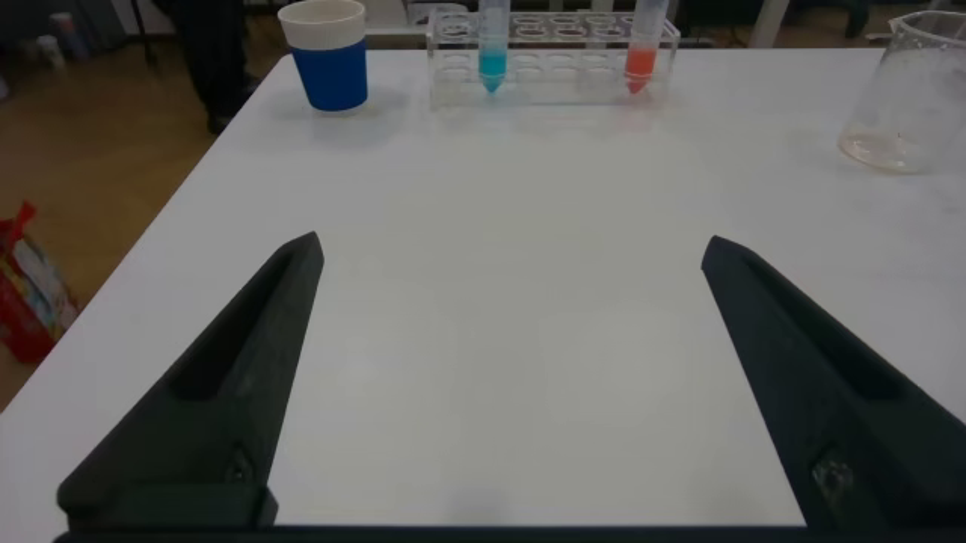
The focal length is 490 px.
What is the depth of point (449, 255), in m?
0.33
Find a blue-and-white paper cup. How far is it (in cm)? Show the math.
Pixel: (337, 74)
Edges: (293, 57), (364, 54)
Size in the image = sqrt((364 - 293)^2 + (57 - 54)^2) = 71 px
Physical size: about 6.4 cm
Distance = focal length * physical size / size in the image = 490 * 6.4 / 71 = 44.2 cm
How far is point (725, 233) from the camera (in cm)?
35.1
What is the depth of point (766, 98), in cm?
51.3
